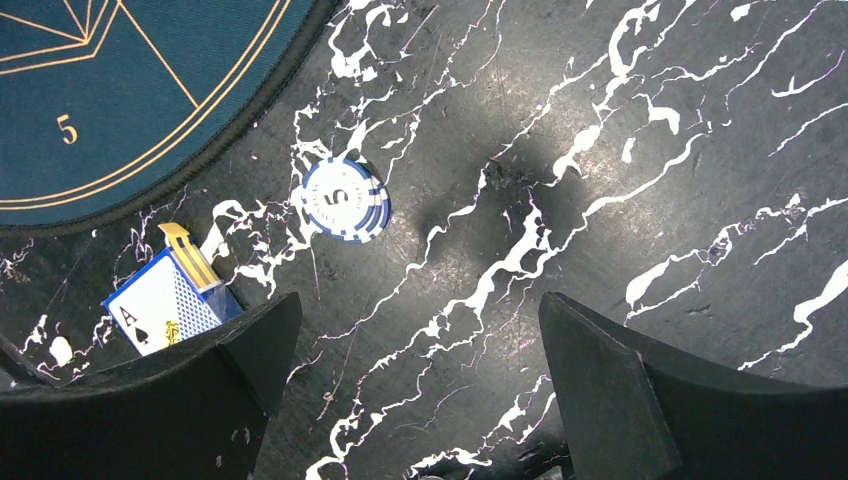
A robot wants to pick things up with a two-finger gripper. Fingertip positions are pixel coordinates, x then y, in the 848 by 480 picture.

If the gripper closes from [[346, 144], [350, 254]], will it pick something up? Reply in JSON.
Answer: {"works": true}

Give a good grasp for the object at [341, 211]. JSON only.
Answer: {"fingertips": [[308, 242], [391, 152]]}

